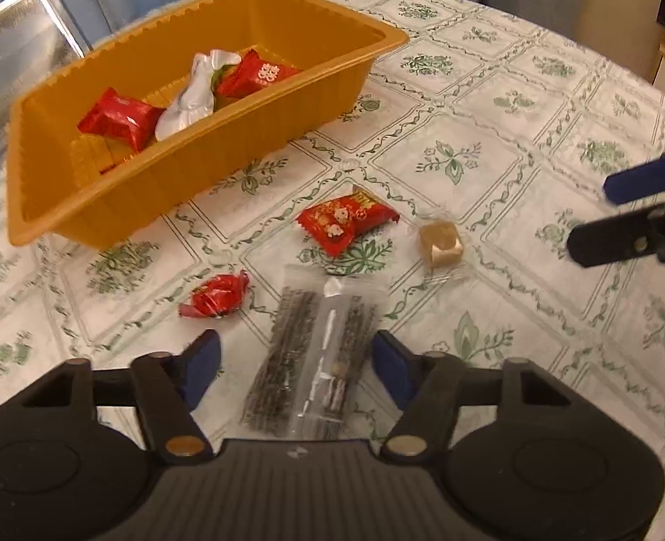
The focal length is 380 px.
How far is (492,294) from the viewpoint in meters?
0.18

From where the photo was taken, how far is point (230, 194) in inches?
8.96

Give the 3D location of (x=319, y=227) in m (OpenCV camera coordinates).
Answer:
(-0.007, -0.022, 0.194)

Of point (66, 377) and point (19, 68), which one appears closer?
point (66, 377)

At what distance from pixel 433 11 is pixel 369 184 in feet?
1.00

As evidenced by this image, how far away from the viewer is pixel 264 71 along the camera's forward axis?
0.25m

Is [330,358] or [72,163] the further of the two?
[72,163]

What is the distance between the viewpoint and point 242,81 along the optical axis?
0.25 metres

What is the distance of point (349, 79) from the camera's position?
224 mm

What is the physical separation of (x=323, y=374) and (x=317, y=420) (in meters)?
0.02

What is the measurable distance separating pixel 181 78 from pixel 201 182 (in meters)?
0.17

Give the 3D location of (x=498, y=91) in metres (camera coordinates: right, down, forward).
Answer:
(0.143, -0.146, 0.270)

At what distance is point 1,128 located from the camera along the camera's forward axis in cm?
27.2

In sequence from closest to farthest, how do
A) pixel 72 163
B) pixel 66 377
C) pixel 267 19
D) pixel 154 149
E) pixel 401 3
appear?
pixel 66 377
pixel 154 149
pixel 72 163
pixel 267 19
pixel 401 3

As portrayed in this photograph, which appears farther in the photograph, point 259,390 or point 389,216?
point 389,216

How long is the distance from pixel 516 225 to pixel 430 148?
0.08 meters

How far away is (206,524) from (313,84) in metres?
0.22

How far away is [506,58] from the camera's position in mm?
298

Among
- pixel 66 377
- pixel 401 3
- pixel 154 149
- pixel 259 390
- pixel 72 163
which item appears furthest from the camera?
pixel 401 3

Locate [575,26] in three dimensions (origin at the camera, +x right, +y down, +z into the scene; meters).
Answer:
(0.817, -0.756, 0.843)

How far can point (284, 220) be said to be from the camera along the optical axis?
213mm

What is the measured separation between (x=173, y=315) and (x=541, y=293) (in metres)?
0.19

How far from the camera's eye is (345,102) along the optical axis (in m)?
0.25
